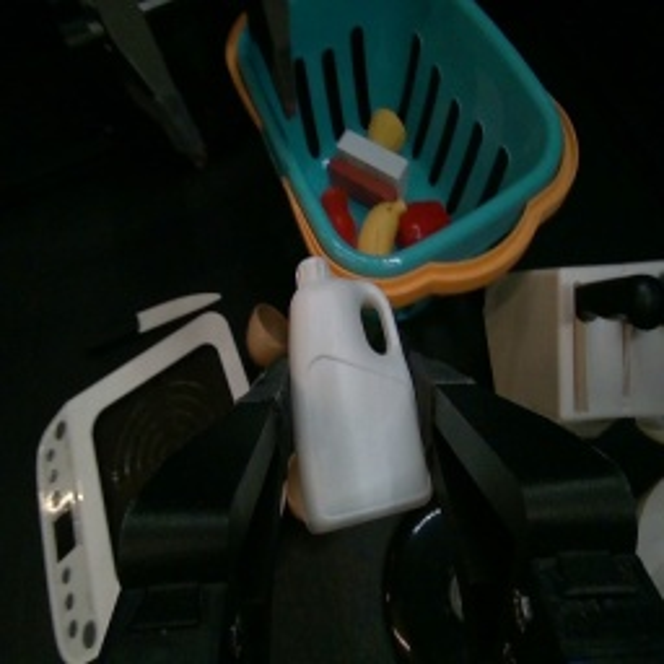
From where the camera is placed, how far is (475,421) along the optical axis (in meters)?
0.095

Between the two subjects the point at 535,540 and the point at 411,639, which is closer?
the point at 535,540

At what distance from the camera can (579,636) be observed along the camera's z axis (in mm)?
64

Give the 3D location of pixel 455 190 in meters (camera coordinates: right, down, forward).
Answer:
(0.105, -0.091, 0.346)

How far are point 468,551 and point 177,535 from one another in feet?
0.240

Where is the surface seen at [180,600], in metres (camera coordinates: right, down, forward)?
(-0.026, 0.035, 0.071)

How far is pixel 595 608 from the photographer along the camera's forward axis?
0.217ft

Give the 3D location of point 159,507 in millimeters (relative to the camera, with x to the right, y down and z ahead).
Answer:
(-32, 24, 75)

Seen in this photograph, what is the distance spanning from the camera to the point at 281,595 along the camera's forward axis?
27.1cm

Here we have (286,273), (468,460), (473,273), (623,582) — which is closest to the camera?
(623,582)

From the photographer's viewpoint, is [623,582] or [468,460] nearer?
[623,582]

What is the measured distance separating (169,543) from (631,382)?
230 mm

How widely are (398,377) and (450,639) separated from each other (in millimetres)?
189

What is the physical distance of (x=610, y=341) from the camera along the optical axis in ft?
0.695

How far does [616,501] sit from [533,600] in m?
0.020

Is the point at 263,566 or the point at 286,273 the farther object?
the point at 286,273

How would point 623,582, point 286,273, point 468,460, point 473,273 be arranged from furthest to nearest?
point 286,273 → point 473,273 → point 468,460 → point 623,582

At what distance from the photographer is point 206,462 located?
86 millimetres

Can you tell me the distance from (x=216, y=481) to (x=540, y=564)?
61mm

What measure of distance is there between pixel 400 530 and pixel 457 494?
0.581 feet

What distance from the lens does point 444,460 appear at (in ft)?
0.388

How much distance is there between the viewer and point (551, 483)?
7.3 cm

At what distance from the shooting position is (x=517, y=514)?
0.075 m
